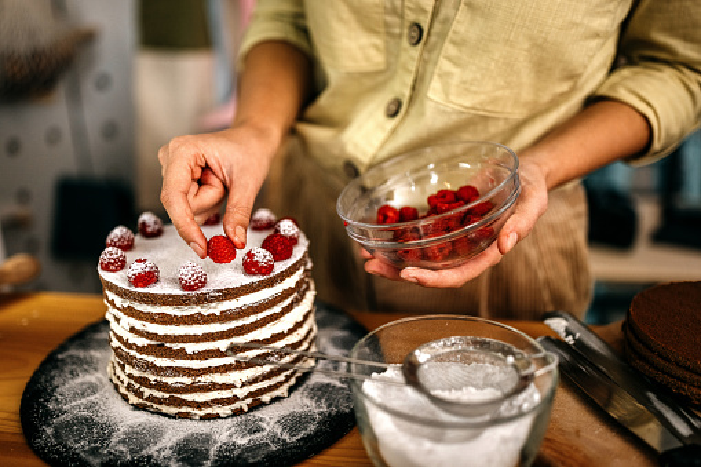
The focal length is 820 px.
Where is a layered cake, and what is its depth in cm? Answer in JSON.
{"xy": [205, 314], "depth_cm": 59.5}
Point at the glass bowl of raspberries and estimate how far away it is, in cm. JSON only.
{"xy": [433, 204], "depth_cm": 63.3}
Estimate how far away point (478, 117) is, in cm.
69.7
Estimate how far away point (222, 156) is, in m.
0.65
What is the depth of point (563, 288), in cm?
79.1
